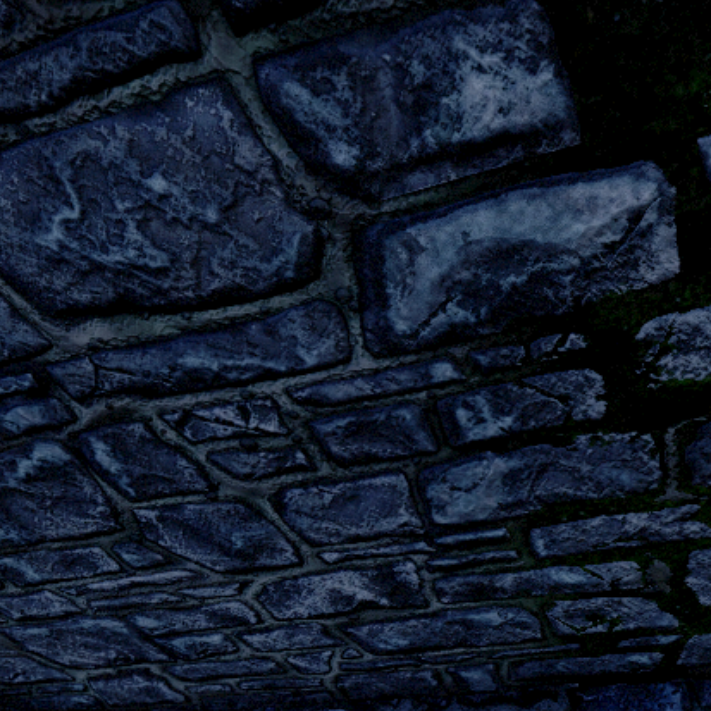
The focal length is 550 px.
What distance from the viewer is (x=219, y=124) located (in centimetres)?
134

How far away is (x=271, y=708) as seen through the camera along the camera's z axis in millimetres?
3429

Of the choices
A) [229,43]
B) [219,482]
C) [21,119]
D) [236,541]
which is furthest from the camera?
[236,541]

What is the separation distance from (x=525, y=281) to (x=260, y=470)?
1181mm

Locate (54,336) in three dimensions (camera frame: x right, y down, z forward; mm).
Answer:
(-903, -48, 1804)

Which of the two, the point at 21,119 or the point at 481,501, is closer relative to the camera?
the point at 21,119

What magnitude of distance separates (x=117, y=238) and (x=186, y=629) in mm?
2209

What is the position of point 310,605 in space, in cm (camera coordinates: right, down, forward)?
(-21, 120, 259)

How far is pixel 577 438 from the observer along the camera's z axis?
1732 mm

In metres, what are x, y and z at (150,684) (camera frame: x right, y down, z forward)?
(-1.24, 2.03, 3.41)

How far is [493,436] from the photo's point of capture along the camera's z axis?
178 centimetres

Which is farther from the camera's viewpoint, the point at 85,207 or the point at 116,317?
the point at 116,317

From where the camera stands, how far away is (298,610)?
2639mm

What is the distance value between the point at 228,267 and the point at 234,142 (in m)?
0.33

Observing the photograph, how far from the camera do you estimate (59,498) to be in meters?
2.32

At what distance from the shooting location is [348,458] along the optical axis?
1946 millimetres

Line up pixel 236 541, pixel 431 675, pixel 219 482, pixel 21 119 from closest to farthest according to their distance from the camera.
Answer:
pixel 21 119
pixel 219 482
pixel 236 541
pixel 431 675

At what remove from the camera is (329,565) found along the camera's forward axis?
7.78ft

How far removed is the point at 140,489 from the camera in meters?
2.22

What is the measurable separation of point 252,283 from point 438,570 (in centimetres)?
148

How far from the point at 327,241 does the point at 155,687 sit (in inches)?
129

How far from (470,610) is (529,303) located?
5.42 feet

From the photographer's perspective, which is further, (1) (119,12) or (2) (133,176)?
(2) (133,176)
